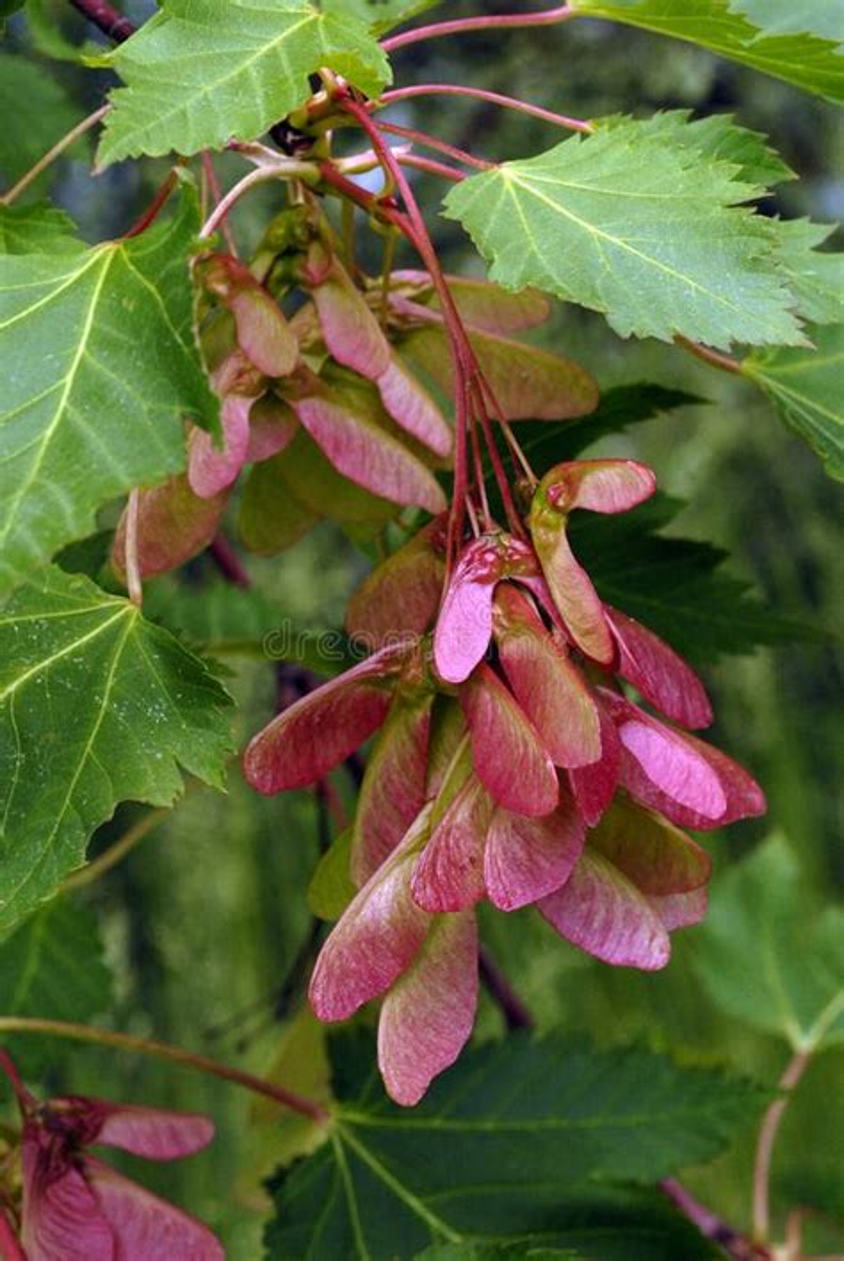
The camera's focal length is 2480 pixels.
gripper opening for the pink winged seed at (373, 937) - 7 millimetres.
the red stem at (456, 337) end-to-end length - 45 millimetres.
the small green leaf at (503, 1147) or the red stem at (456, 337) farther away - The small green leaf.
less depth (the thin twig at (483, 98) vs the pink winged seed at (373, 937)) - The pink winged seed.
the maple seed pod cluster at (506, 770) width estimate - 45 millimetres.
